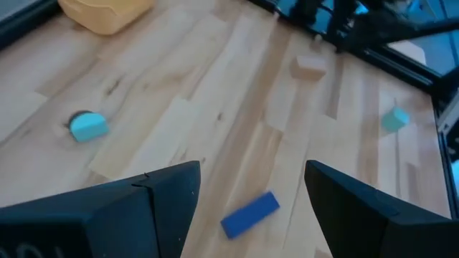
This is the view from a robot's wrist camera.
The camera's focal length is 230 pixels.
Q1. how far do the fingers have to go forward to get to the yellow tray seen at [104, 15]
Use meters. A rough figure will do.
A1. 0.28 meters along the approach axis.

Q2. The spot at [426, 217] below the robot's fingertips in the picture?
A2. Yes.

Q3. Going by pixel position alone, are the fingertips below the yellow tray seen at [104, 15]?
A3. Yes.

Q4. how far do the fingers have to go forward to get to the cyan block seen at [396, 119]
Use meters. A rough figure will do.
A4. 0.32 meters along the approach axis.

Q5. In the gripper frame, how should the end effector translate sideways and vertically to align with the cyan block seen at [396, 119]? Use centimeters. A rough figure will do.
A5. Go 30 centimeters right and 7 centimeters down.

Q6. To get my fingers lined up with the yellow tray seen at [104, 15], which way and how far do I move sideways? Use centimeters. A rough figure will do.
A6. That's 20 centimeters left.

